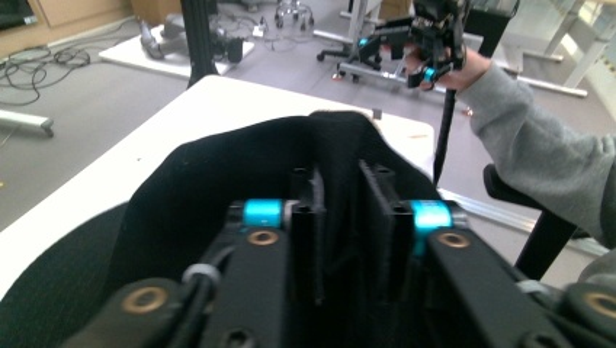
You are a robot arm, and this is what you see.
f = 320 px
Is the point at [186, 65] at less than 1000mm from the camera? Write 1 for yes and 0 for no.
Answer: 0
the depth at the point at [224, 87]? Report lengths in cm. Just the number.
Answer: 79.3
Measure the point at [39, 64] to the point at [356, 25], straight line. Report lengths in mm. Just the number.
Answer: 2251
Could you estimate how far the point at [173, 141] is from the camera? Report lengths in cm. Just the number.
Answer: 59.9
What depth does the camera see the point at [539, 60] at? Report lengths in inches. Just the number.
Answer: 114.9
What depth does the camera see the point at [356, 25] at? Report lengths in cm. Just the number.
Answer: 249.2
